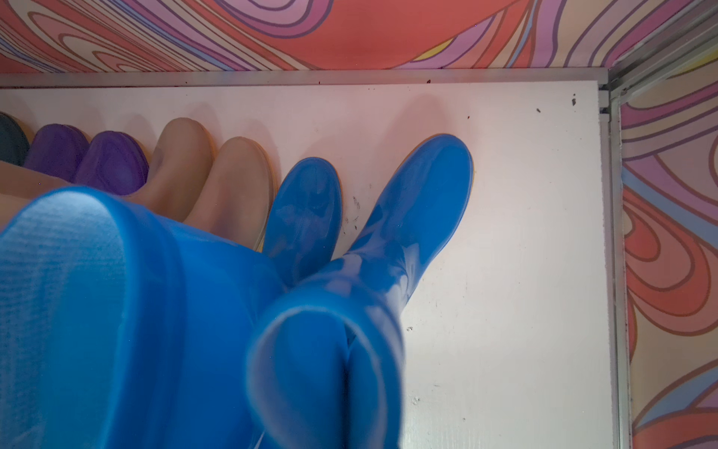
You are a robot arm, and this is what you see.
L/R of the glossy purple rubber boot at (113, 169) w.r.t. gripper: left
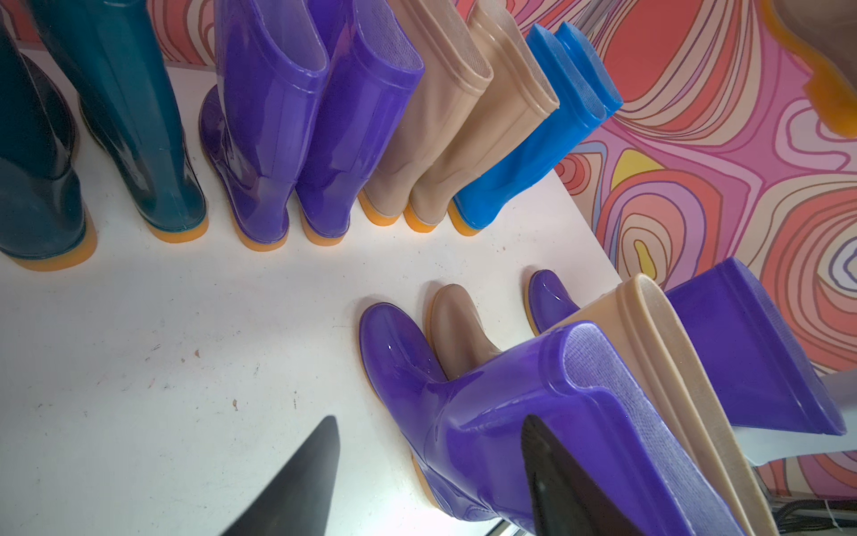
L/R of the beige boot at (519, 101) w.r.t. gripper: right
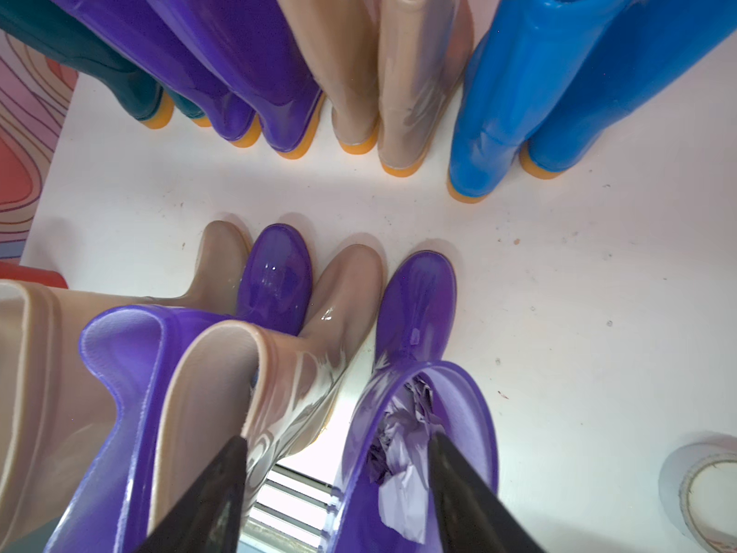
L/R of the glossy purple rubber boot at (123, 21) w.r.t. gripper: left
